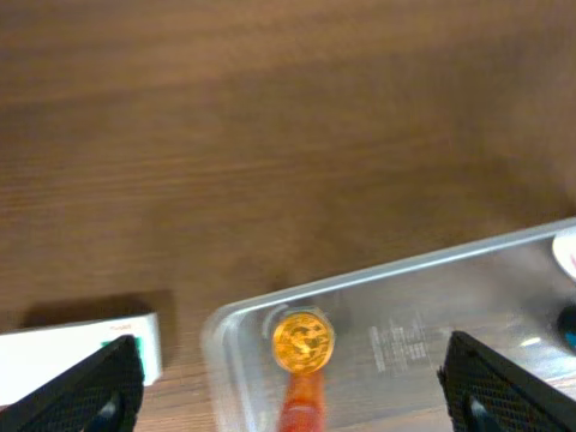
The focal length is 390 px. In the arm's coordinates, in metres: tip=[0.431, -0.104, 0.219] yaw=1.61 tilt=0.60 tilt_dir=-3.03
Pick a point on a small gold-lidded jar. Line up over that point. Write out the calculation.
Small gold-lidded jar: pixel (304, 335)
Going straight down, the gripper lands at: (307, 297)
Gap right in the image ≈ -0.001 m
Gap up in the image ≈ -0.022 m
Image right, in the arm's axes = (cos(yaw), sin(yaw)) = (cos(1.61), sin(1.61)) = (-0.039, 0.999)
Image up, in the arm's axes = (-sin(yaw), cos(yaw)) = (-0.999, -0.039)
Move = gap right × image right + gap up × image up = -0.001 × (-0.039, 0.999) + (-0.022) × (-0.999, -0.039) = (0.022, 0.000) m
New position = tip + move = (0.431, -0.104) + (0.022, 0.000) = (0.453, -0.104) m
Distance to move = √(0.022² + 0.000²) = 0.022 m
Lined up before the move (within 0.02 m)? 0.022 ≥ 0.02, so no
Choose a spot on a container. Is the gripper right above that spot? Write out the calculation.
Container: pixel (489, 288)
Going straight down, the gripper lands at: (307, 297)
Gap right in the image ≈ 0.147 m
Gap up in the image ≈ 0.009 m
Image right, in the arm's axes = (cos(yaw), sin(yaw)) = (cos(1.61), sin(1.61)) = (-0.039, 0.999)
Image up, in the arm's axes = (-sin(yaw), cos(yaw)) = (-0.999, -0.039)
Move = gap right × image right + gap up × image up = 0.147 × (-0.039, 0.999) + 0.009 × (-0.999, -0.039) = (-0.015, 0.147) m
New position = tip + move = (0.431, -0.104) + (-0.015, 0.147) = (0.416, 0.043) m
Distance to move = √((-0.015)² + 0.147²) = 0.148 m
Lined up (within 0.02 m)? 0.148 ≥ 0.02, so no
